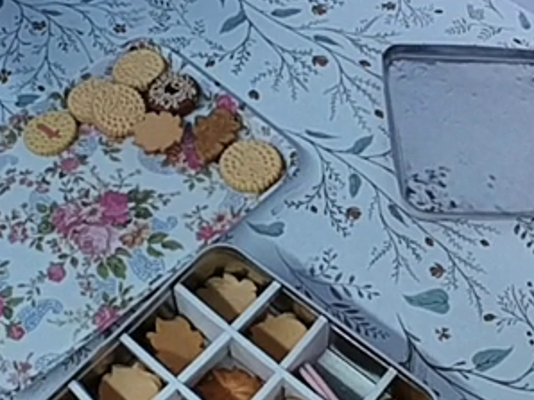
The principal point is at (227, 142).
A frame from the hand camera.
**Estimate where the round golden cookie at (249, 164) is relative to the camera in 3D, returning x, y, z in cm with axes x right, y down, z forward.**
(1.8, 1.7, 47.3)

